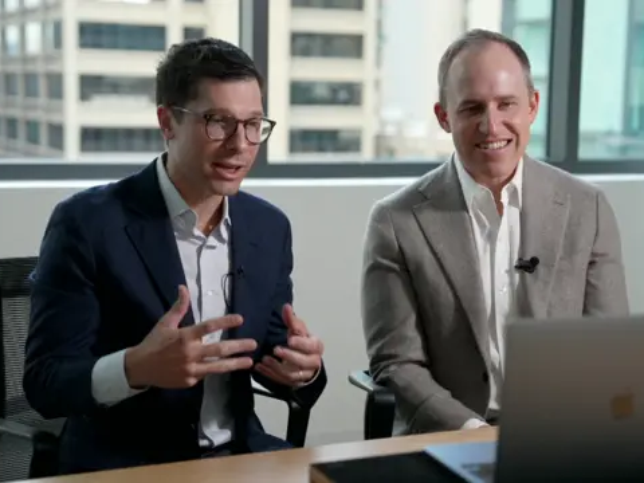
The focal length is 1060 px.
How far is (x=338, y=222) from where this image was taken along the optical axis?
373cm

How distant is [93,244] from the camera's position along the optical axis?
6.68ft

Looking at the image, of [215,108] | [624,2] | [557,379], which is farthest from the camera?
[624,2]

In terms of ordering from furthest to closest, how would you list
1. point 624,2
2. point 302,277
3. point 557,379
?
point 624,2 > point 302,277 > point 557,379

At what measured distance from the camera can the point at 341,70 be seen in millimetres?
4202

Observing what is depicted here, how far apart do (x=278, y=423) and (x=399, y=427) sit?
51.6 inches

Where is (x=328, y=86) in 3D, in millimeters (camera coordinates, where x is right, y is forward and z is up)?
(24, 4180, 609)

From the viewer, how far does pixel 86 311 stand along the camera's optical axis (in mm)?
2015

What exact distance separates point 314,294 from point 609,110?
1.68m

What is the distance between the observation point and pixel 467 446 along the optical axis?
171 centimetres

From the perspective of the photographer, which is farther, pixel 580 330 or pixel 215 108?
pixel 215 108

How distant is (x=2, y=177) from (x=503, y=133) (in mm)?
1794

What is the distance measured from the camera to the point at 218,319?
5.82 feet

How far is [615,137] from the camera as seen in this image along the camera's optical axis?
4551mm

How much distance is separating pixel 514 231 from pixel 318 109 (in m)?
1.84

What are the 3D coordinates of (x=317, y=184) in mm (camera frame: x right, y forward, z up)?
(-16, 3712, 199)

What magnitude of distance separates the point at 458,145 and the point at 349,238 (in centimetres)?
133

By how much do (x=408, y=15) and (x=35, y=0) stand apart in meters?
1.45

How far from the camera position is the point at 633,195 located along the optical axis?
4.18 m

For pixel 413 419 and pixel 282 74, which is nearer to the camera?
pixel 413 419

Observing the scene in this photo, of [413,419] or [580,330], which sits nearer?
[580,330]

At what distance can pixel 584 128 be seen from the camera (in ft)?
14.5

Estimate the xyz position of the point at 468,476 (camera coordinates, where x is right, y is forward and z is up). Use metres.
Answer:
(0.22, 1.56, -0.35)
